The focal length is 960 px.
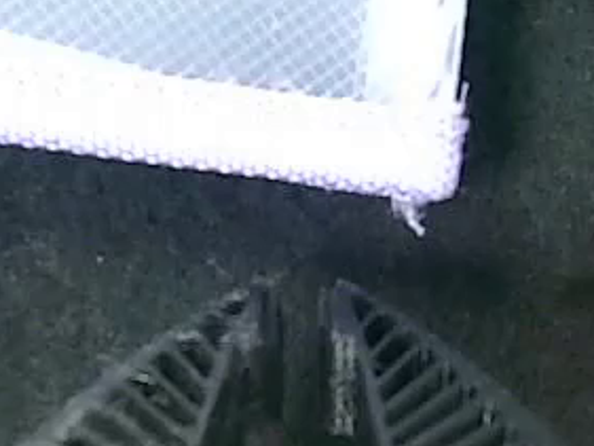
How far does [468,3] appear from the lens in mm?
145

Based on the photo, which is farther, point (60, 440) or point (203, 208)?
point (203, 208)

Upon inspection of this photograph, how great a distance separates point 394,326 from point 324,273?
0.082 ft

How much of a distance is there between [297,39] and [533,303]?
0.174ft

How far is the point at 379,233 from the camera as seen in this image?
0.144 meters

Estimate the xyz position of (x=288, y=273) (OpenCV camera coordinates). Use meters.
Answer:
(-0.001, 0.008, 0.144)

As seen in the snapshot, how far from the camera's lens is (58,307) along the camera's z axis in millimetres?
144

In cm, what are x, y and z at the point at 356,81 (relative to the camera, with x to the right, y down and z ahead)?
(0.9, -2.0, 13.8)

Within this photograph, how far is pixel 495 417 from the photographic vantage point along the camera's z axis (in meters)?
0.106

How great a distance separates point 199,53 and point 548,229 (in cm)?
5.8

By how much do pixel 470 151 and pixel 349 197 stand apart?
2.0cm

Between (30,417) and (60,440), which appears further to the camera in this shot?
(30,417)

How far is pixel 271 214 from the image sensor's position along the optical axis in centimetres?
14.4

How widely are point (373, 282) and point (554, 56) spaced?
0.146 feet

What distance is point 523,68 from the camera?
14.5cm

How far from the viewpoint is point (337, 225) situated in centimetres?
14.4

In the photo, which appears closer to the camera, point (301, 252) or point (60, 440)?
point (60, 440)

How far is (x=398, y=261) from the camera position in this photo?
0.473 feet

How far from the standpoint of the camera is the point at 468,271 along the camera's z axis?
0.144 meters

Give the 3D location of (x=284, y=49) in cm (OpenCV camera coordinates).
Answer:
(-0.2, -2.5, 13.8)
